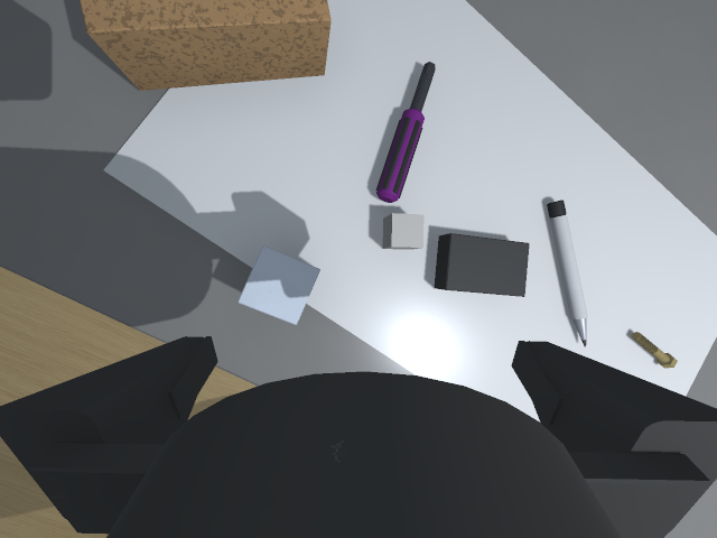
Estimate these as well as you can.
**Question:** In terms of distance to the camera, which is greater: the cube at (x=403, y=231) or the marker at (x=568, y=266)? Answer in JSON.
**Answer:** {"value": "marker"}

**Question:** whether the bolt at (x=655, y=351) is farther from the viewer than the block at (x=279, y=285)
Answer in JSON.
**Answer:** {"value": true}

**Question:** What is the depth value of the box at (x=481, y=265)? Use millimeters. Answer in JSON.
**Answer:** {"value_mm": 234}

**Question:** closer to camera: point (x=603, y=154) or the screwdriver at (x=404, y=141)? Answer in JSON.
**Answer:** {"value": "screwdriver at (x=404, y=141)"}

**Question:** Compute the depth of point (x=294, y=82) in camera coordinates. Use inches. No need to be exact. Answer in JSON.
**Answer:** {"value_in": 9}

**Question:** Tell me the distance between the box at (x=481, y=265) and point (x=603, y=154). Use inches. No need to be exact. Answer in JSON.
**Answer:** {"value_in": 7}

